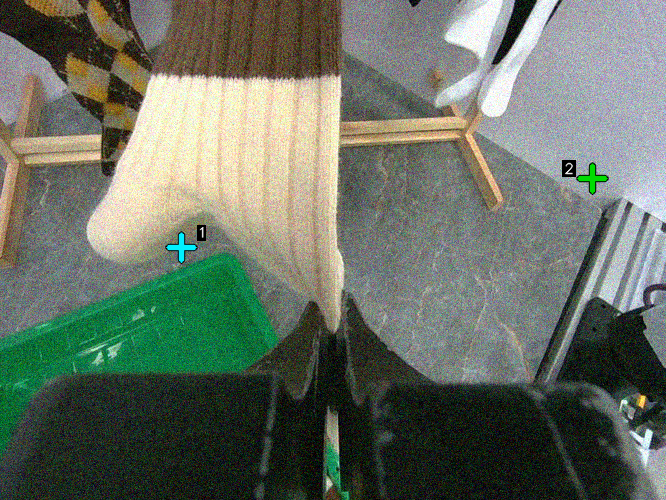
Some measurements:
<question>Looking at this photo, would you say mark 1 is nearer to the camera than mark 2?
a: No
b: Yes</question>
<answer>b: Yes</answer>
